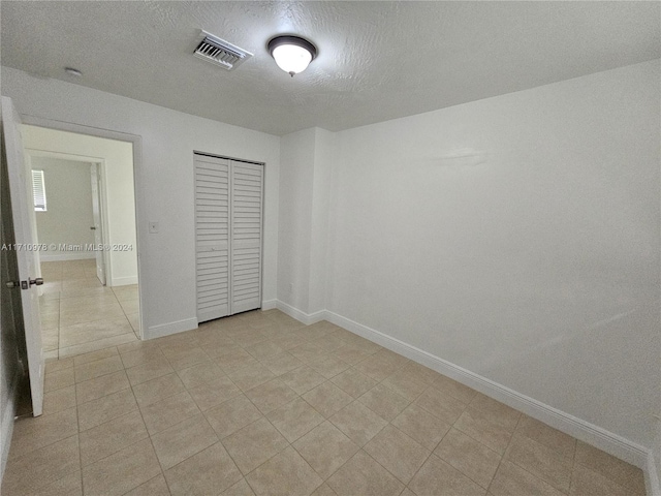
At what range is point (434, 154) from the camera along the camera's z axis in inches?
96.5

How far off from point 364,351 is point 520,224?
5.94 feet

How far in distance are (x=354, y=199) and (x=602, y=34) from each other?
214 centimetres

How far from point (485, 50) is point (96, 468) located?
3.11 metres

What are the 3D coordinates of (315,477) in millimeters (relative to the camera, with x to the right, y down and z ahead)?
(-81, 1237, 1476)

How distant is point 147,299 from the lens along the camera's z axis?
9.14 feet

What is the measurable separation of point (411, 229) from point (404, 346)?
1174 millimetres

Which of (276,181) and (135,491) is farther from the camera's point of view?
(276,181)

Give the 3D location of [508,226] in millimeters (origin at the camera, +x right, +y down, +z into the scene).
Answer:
(1341, -159, 2064)

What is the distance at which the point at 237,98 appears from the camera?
2.36m

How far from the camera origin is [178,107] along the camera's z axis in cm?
267

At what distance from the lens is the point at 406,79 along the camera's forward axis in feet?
6.22

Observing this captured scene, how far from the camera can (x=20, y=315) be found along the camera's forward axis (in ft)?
7.27

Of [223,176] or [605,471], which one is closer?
[605,471]

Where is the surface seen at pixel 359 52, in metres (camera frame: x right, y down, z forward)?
(0.17, -1.14, 1.60)

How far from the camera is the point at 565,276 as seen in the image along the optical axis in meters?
1.85

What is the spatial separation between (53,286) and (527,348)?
635cm

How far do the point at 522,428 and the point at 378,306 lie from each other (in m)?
1.48

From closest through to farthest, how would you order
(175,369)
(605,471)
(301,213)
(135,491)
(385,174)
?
1. (135,491)
2. (605,471)
3. (175,369)
4. (385,174)
5. (301,213)

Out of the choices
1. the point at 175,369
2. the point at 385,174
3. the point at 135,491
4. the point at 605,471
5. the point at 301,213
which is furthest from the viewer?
the point at 301,213

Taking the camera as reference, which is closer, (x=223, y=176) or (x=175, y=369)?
(x=175, y=369)

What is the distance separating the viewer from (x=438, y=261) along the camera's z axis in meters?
2.47

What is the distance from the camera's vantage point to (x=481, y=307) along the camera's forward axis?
2.24 meters
